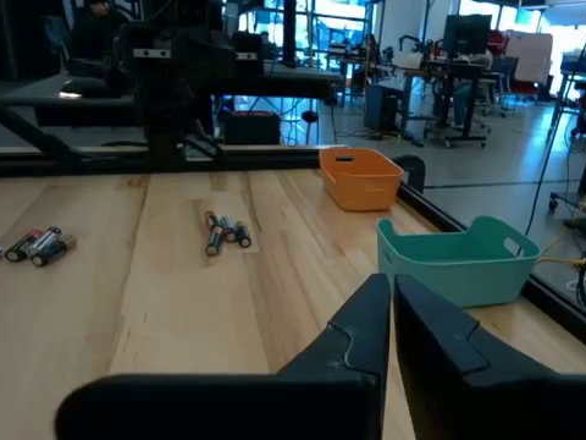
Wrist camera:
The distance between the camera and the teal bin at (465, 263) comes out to 33 centimetres.
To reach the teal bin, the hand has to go right.
